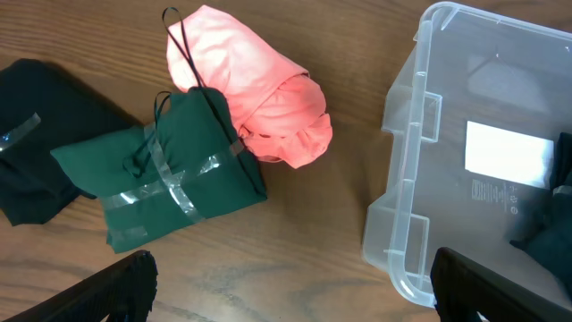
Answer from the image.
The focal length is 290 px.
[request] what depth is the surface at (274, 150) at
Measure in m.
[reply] About 0.34 metres
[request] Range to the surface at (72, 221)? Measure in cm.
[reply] About 33 centimetres
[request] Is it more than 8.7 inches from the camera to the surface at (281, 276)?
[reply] Yes
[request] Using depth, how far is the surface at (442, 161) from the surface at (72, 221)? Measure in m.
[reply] About 0.45 metres
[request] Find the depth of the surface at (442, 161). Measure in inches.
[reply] About 15 inches
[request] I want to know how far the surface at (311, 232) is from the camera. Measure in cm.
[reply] About 35 centimetres
